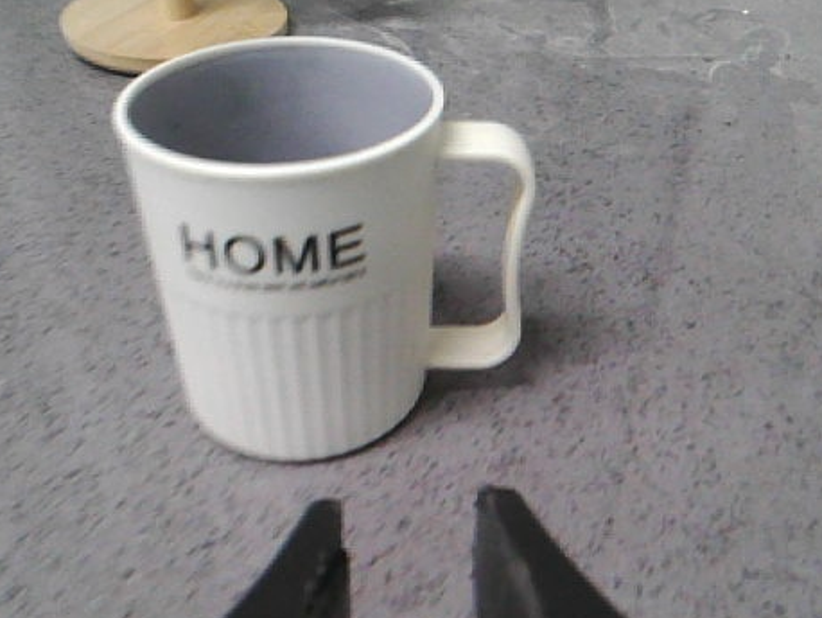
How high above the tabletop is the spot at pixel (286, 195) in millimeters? About 91 mm.
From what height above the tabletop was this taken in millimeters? About 191 mm.
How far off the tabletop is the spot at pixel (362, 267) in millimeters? About 67 mm.
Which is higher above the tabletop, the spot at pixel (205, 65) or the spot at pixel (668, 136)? The spot at pixel (205, 65).
